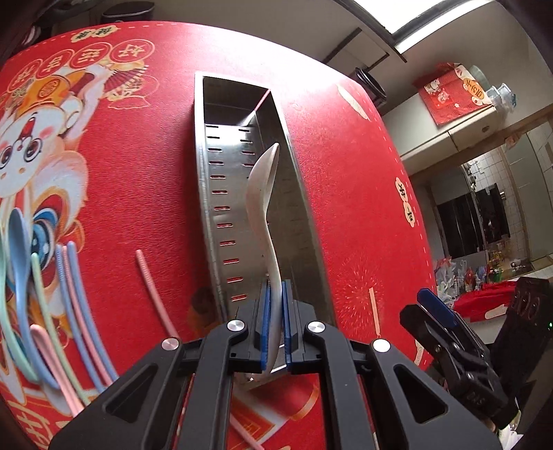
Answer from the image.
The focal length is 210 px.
[INFO] the point at (242, 362)/the point at (329, 127) closer to camera: The point at (242, 362).
[INFO] the point at (167, 131)/the point at (322, 332) closer to camera: The point at (322, 332).
[INFO] the point at (109, 204)/the point at (221, 127) closer to camera: The point at (109, 204).
[INFO] depth at the point at (131, 104): 161 millimetres.
[INFO] Euclidean the point at (322, 332)–the point at (109, 204): 177 millimetres.
[INFO] straight-line distance the point at (242, 362) to the point at (167, 131): 208 millimetres.
